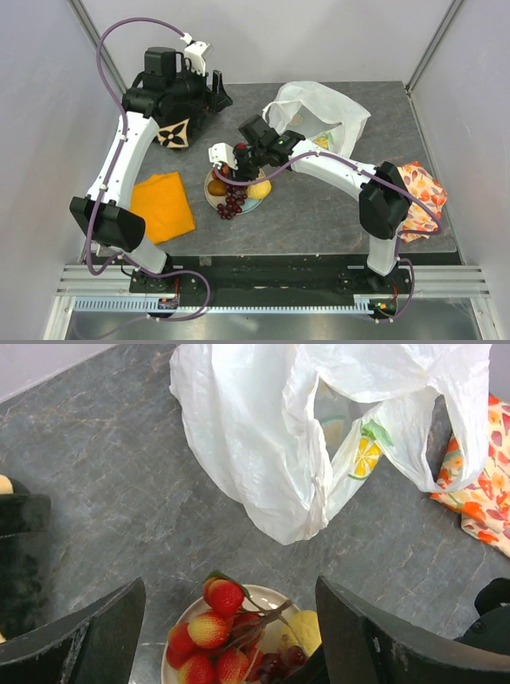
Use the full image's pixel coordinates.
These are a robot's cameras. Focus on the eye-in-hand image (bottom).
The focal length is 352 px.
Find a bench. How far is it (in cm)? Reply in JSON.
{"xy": [102, 461], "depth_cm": 47.5}
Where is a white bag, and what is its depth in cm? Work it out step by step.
Pixel: (255, 434)
Opposite edges: (185, 435), (487, 435)
Span in the image = 487 − 185 = 302 px
Real span ≈ 35.4 cm
Depth = focal length × real span ÷ span in the image = 352 × 35.4 ÷ 302 = 41.3 cm
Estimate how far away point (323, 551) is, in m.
0.51
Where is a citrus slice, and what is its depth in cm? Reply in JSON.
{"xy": [365, 456], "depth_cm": 46.3}
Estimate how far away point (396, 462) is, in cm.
46.0
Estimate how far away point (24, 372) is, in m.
0.46
